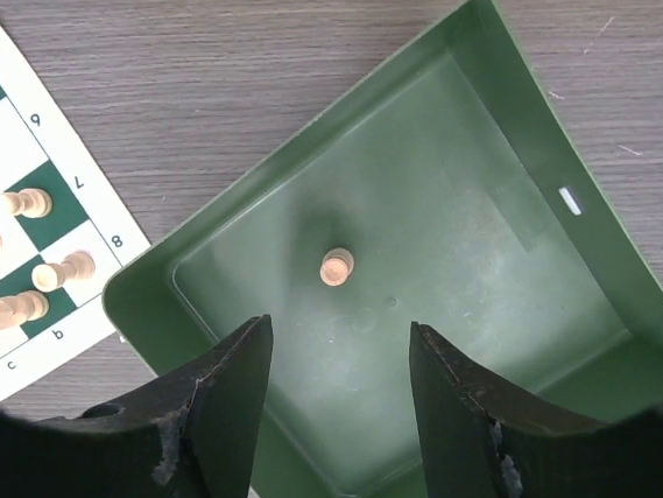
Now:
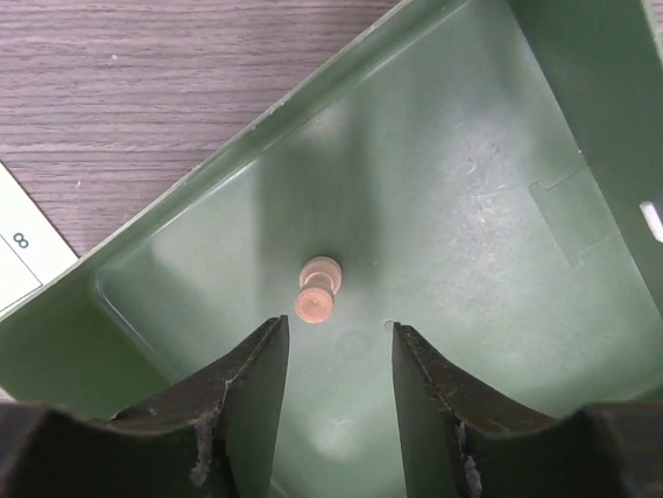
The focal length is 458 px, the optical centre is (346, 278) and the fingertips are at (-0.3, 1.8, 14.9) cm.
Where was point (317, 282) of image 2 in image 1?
[336, 258]
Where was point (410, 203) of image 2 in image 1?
[403, 207]
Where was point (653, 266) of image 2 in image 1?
[583, 243]
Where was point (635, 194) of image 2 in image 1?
[554, 183]
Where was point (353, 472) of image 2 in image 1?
[367, 437]
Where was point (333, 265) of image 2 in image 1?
[348, 253]
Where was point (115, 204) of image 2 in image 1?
[188, 212]
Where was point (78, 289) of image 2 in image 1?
[158, 273]
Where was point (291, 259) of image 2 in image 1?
[316, 251]
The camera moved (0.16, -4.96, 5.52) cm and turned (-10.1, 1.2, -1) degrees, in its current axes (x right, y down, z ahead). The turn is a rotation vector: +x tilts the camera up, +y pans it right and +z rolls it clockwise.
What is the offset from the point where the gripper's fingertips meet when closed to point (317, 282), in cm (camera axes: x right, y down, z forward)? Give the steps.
Match in image 1: (336, 258)
Lens distortion: small
Without the rotation = (336, 258) rotated by (10.1, -1.2, 1) degrees = (327, 175)
Parallax in y = 175 - 282 = -107 px
Pixels from centre = 175 - 278 = -103 px
Depth = (focal length * move down - pixels from centre * move ahead) / parallax = (458 * (-4.96) - (-103) * 5.52) / (-107) = (-2271.68 - (-568.56)) / (-107) = -1703.12 / (-107) = 15.9 cm
Right of the camera = (x - centre x) * depth / focal length = (317 - 346) * 15.9 / 458 = -1.0 cm
Down from the camera = (y - centre y) * depth / focal length = (282 - 278) * 15.9 / 458 = 0.1 cm
Offset = (right, down, depth) - fingertips = (-1.0, 0.1, 15.9) - (-0.3, 1.8, 14.9) = (-0.7, -1.7, 1.0) cm
Between the fingers? no
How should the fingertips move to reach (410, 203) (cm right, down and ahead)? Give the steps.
Match in image 1: (403, 207)
Lens distortion: small
Without the rotation = (403, 207) rotated by (10.1, -1.2, 1) degrees = (398, 122)
Parallax in y = 122 - 203 = -81 px
Pixels from centre = 122 - 278 = -156 px
Depth = (focal length * move down - pixels from centre * move ahead) / parallax = (458 * (-4.96) - (-156) * 5.52) / (-81) = (-2271.68 - (-861.12)) / (-81) = -1410.56 / (-81) = 17.4 cm
Right of the camera = (x - centre x) * depth / focal length = (410 - 346) * 17.4 / 458 = 2.4 cm
Down from the camera = (y - centre y) * depth / focal length = (203 - 278) * 17.4 / 458 = -2.8 cm
Offset = (right, down, depth) - fingertips = (2.4, -2.8, 17.4) - (-0.3, 1.8, 14.9) = (2.7, -4.6, 2.5) cm
Between the fingers? no
